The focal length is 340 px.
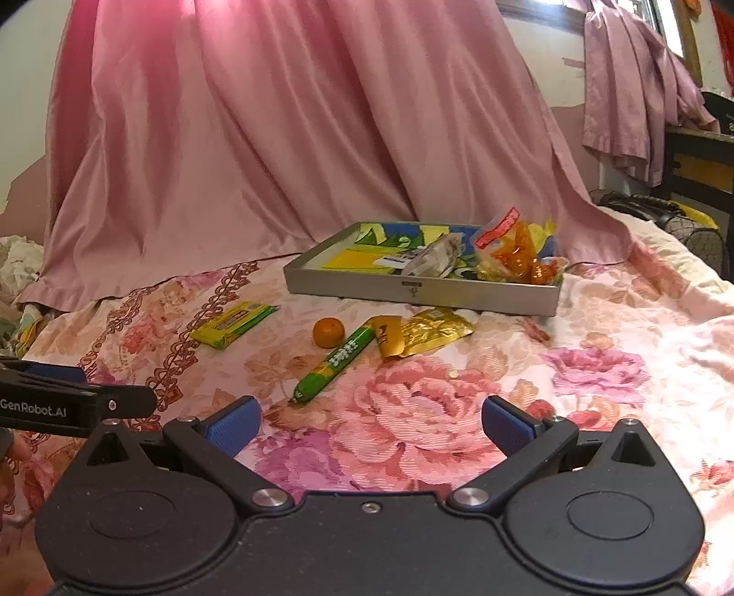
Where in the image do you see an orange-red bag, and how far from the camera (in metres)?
(519, 252), 0.362 metres

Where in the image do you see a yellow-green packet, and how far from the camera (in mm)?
(232,326), 373 mm

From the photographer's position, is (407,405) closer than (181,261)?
Yes

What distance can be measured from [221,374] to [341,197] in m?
0.43

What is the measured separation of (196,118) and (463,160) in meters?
0.56

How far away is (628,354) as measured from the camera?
0.911ft

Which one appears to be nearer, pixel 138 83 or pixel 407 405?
pixel 407 405

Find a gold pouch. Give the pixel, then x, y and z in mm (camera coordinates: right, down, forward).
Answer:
(422, 337), at (51, 21, 333)

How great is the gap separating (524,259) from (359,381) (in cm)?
22.7

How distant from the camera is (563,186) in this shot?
0.52 metres

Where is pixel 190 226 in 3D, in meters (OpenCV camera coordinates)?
(-0.374, -0.188, 0.625)

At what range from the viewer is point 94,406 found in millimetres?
119

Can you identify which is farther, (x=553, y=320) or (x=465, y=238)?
(x=465, y=238)

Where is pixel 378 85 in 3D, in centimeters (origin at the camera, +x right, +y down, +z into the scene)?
(1.3, -39.6, 49.3)

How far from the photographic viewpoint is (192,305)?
0.45 metres

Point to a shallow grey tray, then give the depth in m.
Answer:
[367, 287], 0.411 m

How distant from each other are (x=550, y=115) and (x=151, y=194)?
81.3cm

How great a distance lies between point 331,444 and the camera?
238 mm

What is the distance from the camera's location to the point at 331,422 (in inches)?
10.21

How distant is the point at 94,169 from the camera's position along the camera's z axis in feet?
1.63

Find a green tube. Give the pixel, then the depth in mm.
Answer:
(335, 365), 308 mm

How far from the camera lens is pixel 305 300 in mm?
445
